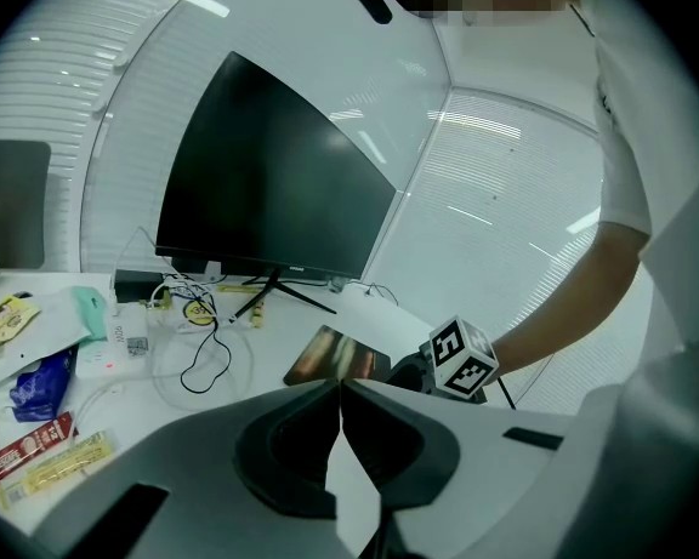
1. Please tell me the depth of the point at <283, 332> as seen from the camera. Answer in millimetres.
369 mm
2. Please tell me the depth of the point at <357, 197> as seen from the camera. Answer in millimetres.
510 mm
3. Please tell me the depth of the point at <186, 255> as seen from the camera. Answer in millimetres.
251 mm
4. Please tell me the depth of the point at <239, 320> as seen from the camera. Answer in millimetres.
317 mm
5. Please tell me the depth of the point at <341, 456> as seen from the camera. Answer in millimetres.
174 mm
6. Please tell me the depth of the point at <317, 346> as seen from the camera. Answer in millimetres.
377 mm
